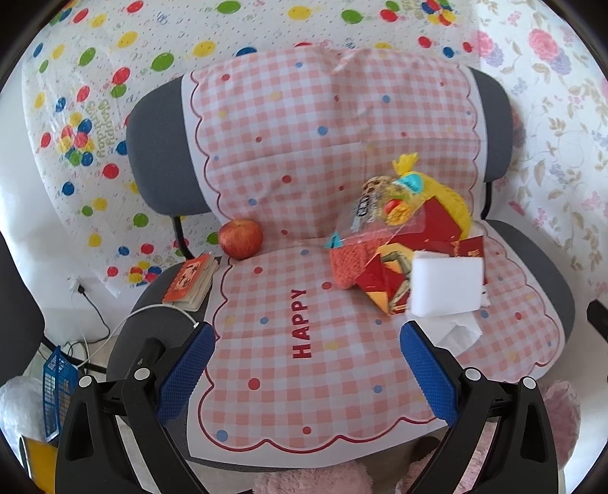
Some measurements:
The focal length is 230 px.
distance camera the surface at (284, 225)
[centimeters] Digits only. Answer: 43.9
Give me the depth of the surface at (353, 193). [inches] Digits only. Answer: 15.9
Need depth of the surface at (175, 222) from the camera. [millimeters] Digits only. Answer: 424
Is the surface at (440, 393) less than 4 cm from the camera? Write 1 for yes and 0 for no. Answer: 0
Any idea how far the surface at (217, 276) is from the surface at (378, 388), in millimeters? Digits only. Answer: 309
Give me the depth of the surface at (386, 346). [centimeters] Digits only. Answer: 25.4
